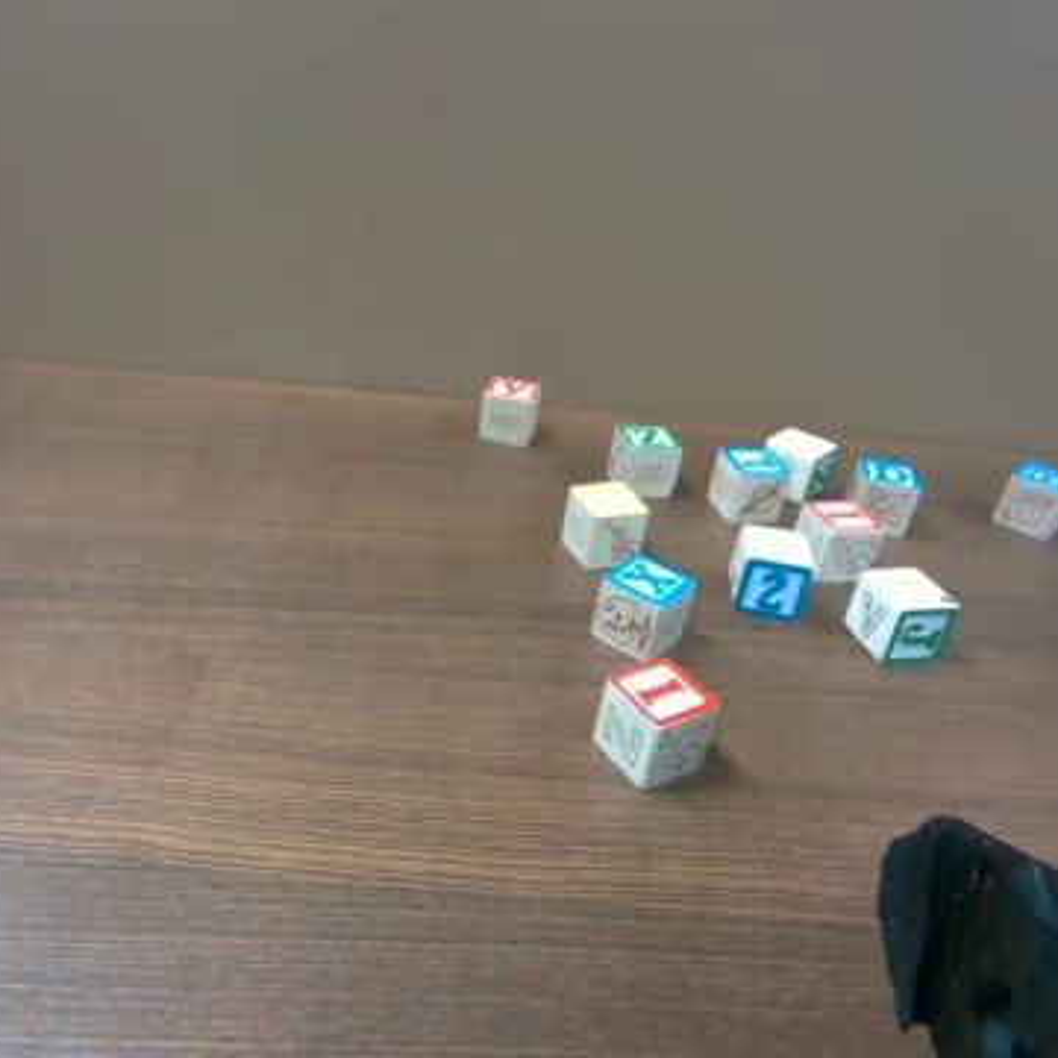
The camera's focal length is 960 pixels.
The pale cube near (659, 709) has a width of 1.8 inches.
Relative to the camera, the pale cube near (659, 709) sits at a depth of 13.0 inches.
